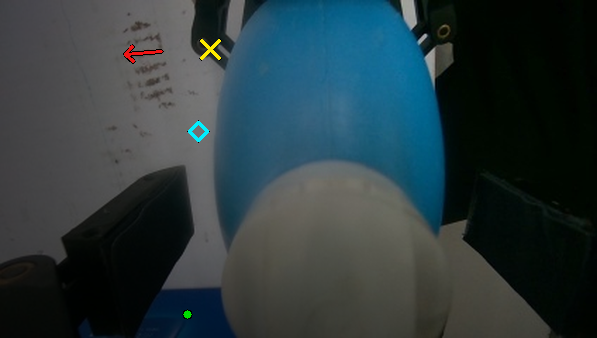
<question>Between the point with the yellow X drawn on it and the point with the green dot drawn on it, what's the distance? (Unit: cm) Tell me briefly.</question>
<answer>Just about 26.9 centimetres.</answer>
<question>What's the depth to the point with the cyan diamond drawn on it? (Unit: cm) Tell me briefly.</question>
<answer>Approximately 27.9 centimetres.</answer>
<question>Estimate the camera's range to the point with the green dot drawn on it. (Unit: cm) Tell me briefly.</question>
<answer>Somewhere near 29.5 centimetres.</answer>
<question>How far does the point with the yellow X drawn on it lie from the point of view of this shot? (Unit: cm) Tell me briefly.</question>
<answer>Close to 11.7 centimetres.</answer>
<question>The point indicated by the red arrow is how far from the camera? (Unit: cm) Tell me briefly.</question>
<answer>Roughly 26.2 centimetres.</answer>
